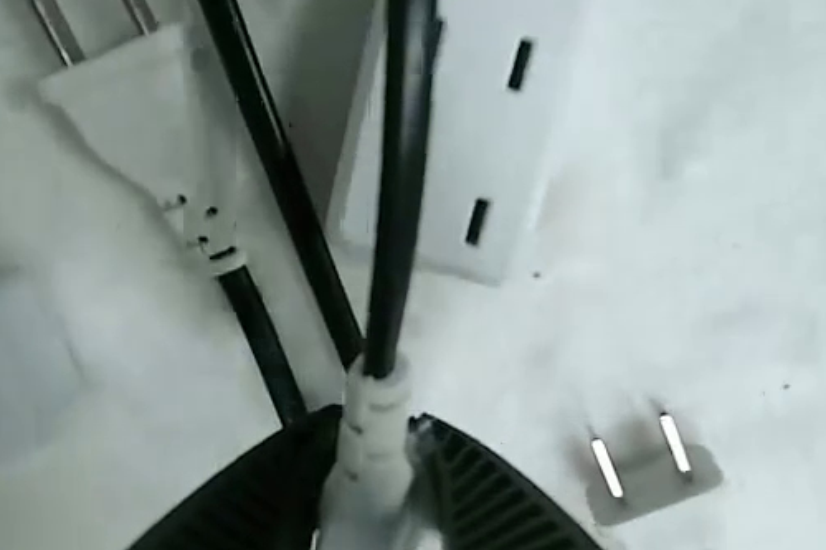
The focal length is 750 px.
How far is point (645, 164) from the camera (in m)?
0.125
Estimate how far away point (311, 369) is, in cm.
13.8
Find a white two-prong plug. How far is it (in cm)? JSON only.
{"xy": [132, 99], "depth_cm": 11.9}
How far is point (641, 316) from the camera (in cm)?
13.4
